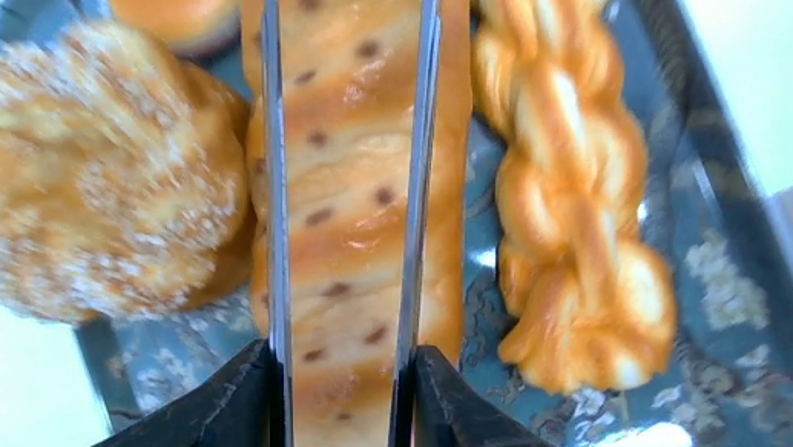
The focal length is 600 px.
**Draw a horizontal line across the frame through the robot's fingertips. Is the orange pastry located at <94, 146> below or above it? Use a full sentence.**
In the frame, the orange pastry located at <94, 146> is above the robot's fingertips.

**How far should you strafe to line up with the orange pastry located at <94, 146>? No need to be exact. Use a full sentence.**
The lateral shift required before the jaws line up with the orange pastry located at <94, 146> is 11 cm left.

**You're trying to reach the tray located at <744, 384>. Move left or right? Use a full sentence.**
Relative to the gripper, the tray located at <744, 384> is on the right.

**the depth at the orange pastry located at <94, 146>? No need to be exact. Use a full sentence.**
The orange pastry located at <94, 146> is at a depth of 24 cm.

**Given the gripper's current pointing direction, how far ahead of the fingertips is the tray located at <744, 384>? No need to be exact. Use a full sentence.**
The gripper's remaining advance to be level with the tray located at <744, 384> is 5 cm.

